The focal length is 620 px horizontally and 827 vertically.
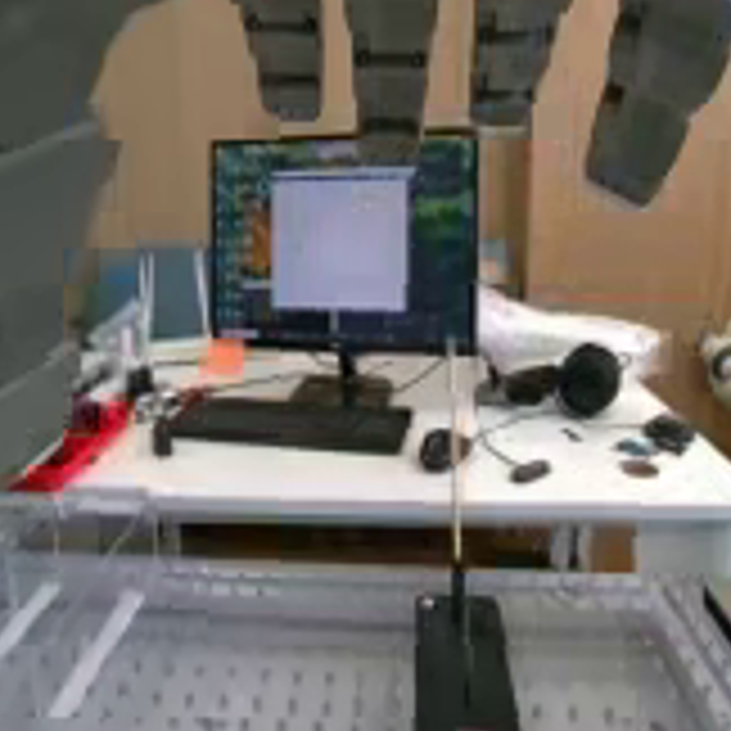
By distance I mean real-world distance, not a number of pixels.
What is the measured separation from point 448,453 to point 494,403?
298 millimetres

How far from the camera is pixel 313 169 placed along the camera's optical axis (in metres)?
1.25

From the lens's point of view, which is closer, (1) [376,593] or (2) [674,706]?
(2) [674,706]

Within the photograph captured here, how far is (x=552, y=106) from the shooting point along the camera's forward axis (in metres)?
2.56

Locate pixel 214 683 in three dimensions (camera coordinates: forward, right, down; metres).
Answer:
(0.460, -0.113, 0.179)

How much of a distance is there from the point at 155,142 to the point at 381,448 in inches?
90.76

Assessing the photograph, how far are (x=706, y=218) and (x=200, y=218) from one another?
225.4 centimetres

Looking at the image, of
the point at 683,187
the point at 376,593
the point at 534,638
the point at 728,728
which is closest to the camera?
the point at 728,728

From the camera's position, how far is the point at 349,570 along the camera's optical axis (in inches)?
23.15

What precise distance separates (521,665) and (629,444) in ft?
2.16

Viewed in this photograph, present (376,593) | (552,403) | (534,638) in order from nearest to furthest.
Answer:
1. (534,638)
2. (376,593)
3. (552,403)

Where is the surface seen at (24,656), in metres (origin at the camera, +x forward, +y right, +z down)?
(0.468, -0.260, 0.167)

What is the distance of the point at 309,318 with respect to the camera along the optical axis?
125.7cm

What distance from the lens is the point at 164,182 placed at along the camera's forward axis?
114.93 inches

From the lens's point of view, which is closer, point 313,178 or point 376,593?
point 376,593

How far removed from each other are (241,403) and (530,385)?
562mm

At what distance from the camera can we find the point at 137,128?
113.71 inches

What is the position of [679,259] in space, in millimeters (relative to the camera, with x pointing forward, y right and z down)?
(2641, 1340, -342)

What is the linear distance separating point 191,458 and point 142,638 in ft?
1.76

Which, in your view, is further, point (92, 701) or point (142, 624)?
point (142, 624)

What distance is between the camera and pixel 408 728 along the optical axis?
0.42 m

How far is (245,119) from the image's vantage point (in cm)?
286.4

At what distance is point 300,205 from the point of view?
125.3cm
